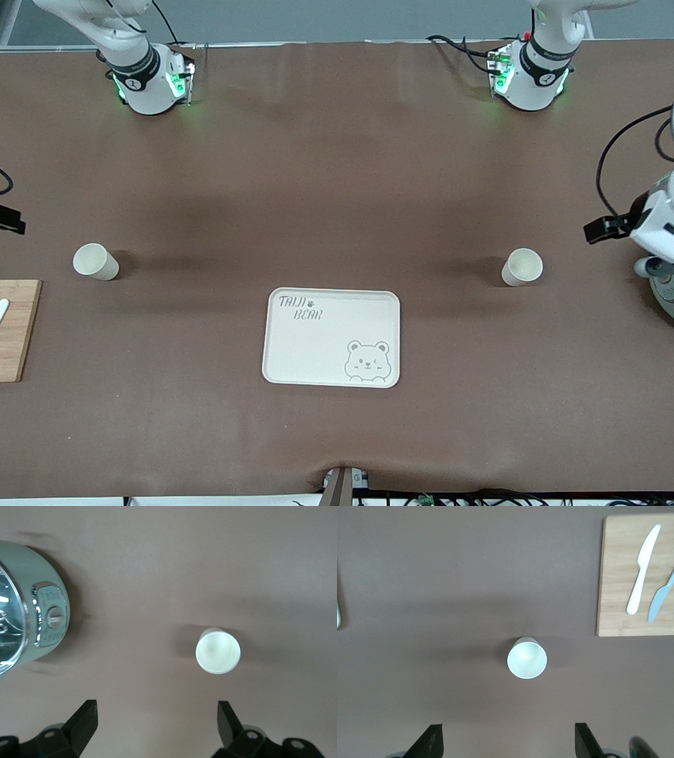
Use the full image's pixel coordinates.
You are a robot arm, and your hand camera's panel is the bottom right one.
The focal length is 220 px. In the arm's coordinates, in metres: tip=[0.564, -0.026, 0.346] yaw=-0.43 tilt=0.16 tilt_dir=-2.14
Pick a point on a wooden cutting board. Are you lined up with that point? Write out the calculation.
Wooden cutting board: at (615, 575)
Going straight down, the gripper lands at: (520, 629)
Offset right in the image ≈ 0.198 m
Offset up in the image ≈ 0.114 m
Image right, in the arm's axes = (cos(yaw), sin(yaw)) = (cos(-0.43), sin(-0.43)) = (0.909, -0.417)
Image up, in the arm's axes = (-sin(yaw), cos(yaw)) = (0.417, 0.909)
Move = offset right · image right + offset up · image up = 0.198 · (0.909, -0.417) + 0.114 · (0.417, 0.909) = (0.228, 0.021) m
New position = tip + move = (0.564, -0.026) + (0.228, 0.021) = (0.792, -0.005) m
Length of the move = √(0.228² + 0.021²) = 0.229 m
Lined up (within 0.02 m)? 0.229 ≥ 0.02, so no
